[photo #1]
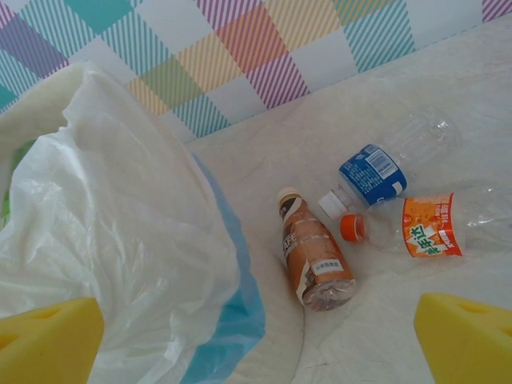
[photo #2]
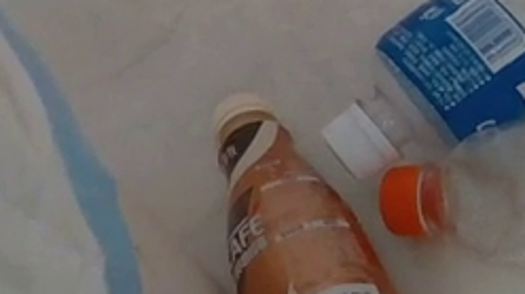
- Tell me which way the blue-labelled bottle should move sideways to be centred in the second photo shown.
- Left
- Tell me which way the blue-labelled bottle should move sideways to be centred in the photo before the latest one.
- Left
